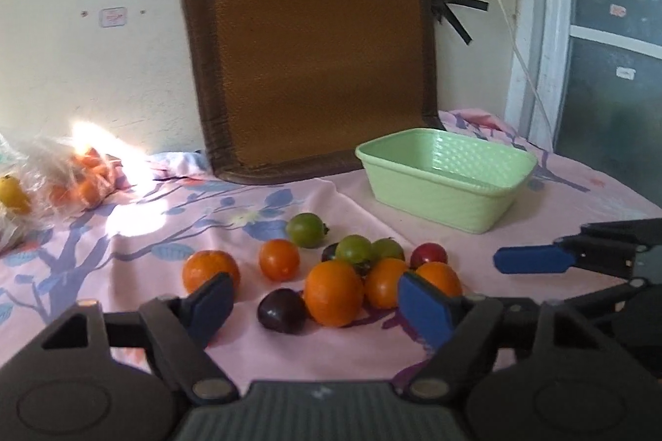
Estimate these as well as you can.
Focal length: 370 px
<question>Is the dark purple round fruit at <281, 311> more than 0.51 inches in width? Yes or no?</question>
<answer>Yes.</answer>
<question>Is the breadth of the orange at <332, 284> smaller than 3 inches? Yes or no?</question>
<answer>Yes.</answer>
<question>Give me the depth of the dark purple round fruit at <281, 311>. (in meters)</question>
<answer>0.207 meters.</answer>
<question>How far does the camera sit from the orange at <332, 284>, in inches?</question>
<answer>8.2 inches.</answer>
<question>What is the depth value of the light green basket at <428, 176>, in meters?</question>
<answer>0.309 meters.</answer>
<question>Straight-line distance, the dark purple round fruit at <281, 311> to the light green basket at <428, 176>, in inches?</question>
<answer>6.9 inches.</answer>
